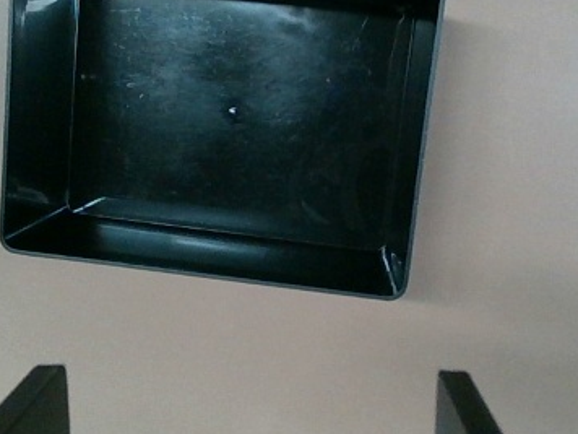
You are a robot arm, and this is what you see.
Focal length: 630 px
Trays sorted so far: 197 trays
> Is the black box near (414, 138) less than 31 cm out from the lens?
no
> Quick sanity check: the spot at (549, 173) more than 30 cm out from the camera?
yes
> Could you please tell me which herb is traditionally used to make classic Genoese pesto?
Basil
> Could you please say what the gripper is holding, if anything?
Nothing
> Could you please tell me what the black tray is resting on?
The black tray is resting on a plain, pale pinkish-beige surface.
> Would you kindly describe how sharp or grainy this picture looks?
The picture looks slightly soft and grainy.
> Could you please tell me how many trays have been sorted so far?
So far, 197 trays have been sorted.
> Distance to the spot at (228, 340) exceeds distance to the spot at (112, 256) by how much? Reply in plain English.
Measured from the camera, the spot at (228, 340) sits behind the spot at (112, 256) by 10.5 cm.
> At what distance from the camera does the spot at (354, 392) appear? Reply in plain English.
The spot at (354, 392) lies at roughly 60.9 cm from the camera.
